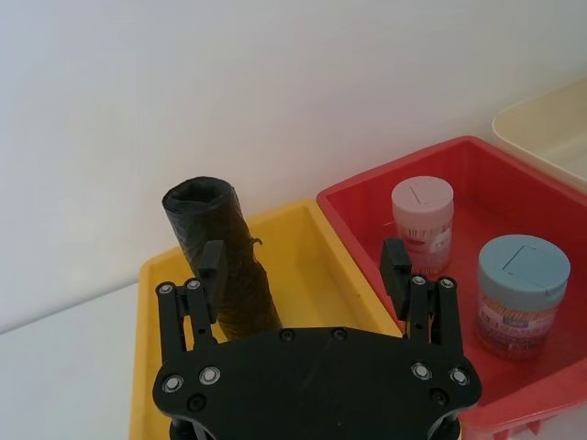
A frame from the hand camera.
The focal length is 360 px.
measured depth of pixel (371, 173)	0.378 m.
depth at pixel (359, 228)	0.399 m.
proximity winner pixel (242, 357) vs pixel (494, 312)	Pixel (242, 357).
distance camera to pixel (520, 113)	0.429 m.
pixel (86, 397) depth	0.339 m.
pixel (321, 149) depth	0.406 m.
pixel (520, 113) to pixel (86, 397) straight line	0.563 m.
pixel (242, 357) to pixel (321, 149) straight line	0.325 m.
